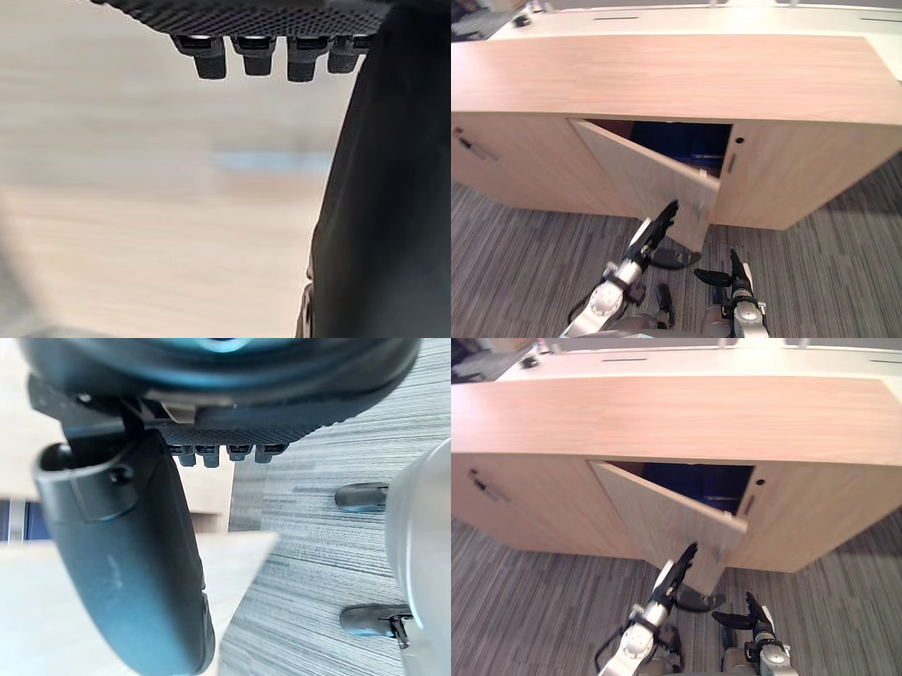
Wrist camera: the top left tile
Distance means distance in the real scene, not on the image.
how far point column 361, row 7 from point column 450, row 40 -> Looks like 0.8 in.
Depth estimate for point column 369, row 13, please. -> About 2.4 in.
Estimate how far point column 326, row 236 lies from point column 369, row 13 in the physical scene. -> About 1.6 in apart.
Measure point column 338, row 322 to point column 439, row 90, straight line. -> approx 1.7 in
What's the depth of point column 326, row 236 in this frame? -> About 2.5 in from the camera.
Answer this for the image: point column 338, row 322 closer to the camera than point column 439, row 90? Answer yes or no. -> no
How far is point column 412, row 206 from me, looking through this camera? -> 1.9 in, roughly.
